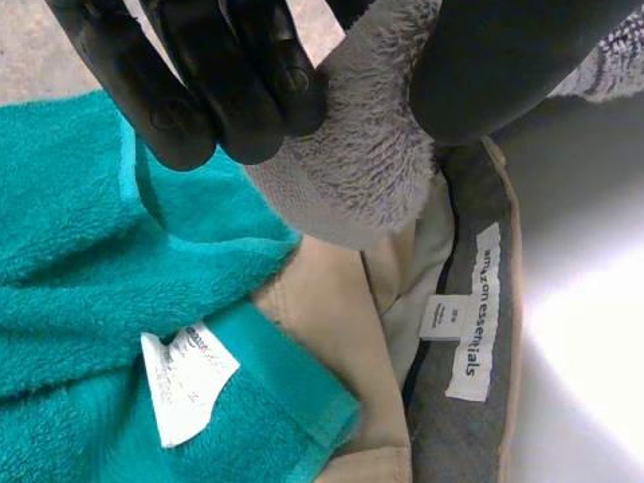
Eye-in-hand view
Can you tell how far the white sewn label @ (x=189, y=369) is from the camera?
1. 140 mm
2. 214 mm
2.
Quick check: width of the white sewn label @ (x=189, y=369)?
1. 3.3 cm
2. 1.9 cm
1.
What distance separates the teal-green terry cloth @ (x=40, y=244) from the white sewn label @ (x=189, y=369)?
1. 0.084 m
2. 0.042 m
1.
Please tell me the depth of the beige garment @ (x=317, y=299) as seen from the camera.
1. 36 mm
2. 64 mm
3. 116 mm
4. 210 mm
4.
